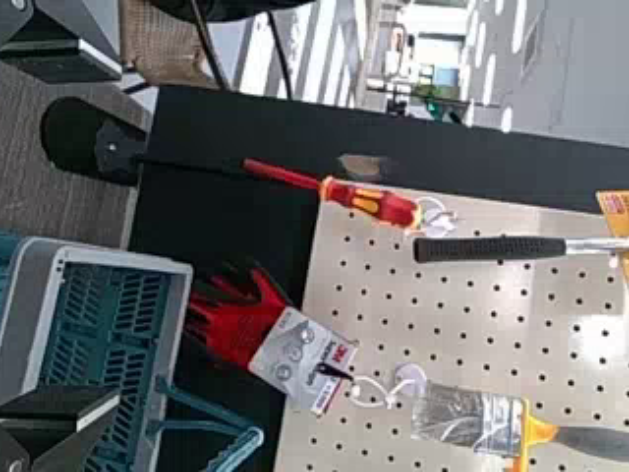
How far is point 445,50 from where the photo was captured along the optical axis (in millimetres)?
4569

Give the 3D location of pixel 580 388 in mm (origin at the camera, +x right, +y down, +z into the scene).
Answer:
(282, 162, 440)

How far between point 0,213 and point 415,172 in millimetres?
451

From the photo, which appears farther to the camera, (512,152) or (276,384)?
(512,152)

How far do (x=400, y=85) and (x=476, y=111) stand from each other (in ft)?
2.833

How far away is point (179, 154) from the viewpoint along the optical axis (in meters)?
0.572

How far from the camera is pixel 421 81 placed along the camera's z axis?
4579 millimetres

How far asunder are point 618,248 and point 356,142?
1.025 ft

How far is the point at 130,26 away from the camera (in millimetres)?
1015

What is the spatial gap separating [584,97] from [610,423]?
12.571 ft

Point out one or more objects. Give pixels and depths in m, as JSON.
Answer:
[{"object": "basket", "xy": [10, 315], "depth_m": 0.293}]

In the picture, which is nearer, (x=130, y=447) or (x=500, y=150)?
(x=130, y=447)

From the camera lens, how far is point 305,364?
1.413 feet

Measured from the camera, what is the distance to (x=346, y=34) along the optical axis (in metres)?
4.010

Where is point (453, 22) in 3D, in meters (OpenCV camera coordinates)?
(1.511, -2.328, 4.564)

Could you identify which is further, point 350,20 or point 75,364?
point 350,20

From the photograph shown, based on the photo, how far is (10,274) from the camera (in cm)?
29.6

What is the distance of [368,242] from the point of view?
496mm
